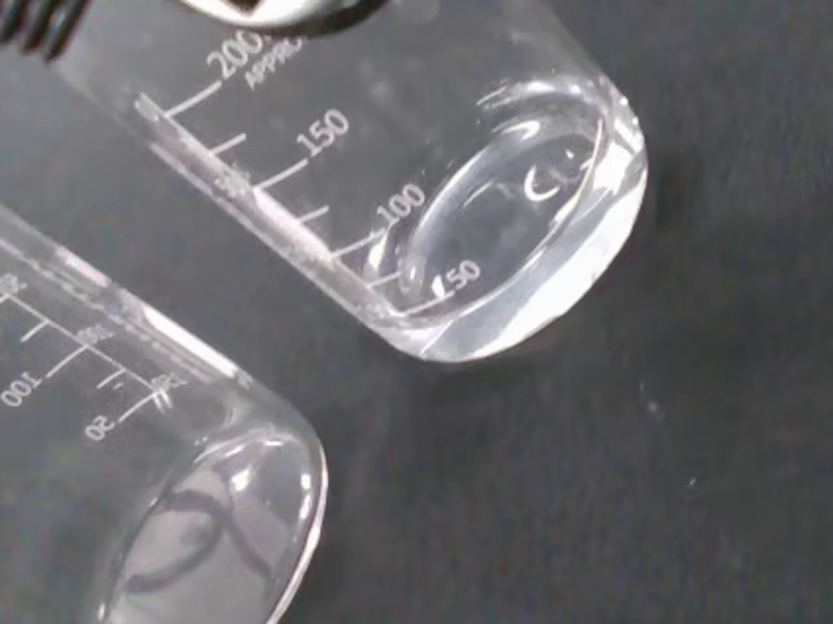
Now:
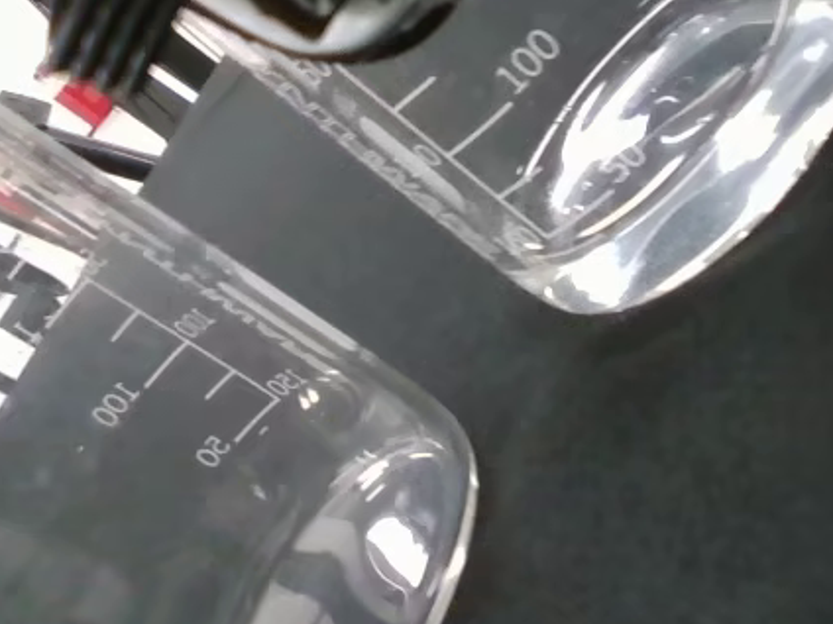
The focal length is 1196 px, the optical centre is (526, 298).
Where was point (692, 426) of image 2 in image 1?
[495, 477]
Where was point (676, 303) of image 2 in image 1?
[492, 370]
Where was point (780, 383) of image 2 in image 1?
[560, 460]
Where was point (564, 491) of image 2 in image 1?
[397, 505]
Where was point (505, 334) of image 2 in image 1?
[354, 348]
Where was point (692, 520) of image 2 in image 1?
[489, 553]
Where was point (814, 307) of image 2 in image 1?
[589, 404]
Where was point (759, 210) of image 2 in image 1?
[563, 304]
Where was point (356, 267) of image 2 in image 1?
[215, 228]
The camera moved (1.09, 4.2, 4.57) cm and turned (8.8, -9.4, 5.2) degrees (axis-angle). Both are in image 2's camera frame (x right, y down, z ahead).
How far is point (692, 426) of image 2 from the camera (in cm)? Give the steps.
In image 1: (495, 477)
Lens distortion: small
With the camera's turn undone = (495, 477) rotated by (-8.8, 9.4, -5.2) degrees = (721, 667)
Disparity in y = 667 − 426 = 241 px
Pixels from centre = 667 − 298 = 369 px
Depth = (focal length × move down − pixels from centre × move ahead) ÷ disparity = (1196 × 4.2 − 369 × 4.57) ÷ 241 = (5023.2 − 1686.33) ÷ 241 = 3336.87 ÷ 241 = 13.8 cm
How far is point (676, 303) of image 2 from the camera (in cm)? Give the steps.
In image 1: (492, 370)
Lens distortion: small
With the camera's turn undone = (492, 370) rotated by (-8.8, 9.4, -5.2) degrees = (706, 553)
Disparity in y = 553 − 303 = 250 px
Pixels from centre = 553 − 298 = 255 px
Depth = (focal length × move down − pixels from centre × move ahead) ÷ disparity = (1196 × 4.2 − 255 × 4.57) ÷ 250 = (5023.2 − 1165.35) ÷ 250 = 3857.85 ÷ 250 = 15.4 cm
